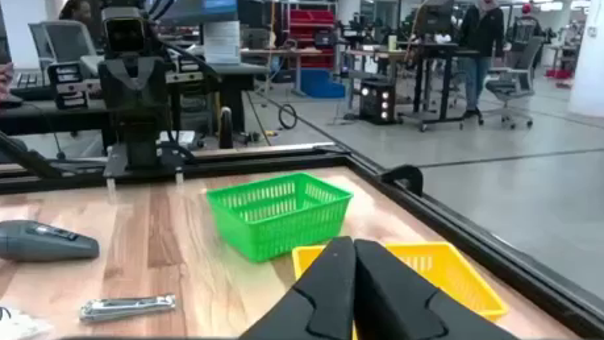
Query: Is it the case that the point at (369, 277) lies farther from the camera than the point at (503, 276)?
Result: no
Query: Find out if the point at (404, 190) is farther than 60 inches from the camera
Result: no
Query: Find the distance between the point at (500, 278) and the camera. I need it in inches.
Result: 17.6 inches
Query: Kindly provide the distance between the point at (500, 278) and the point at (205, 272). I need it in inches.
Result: 12.4 inches
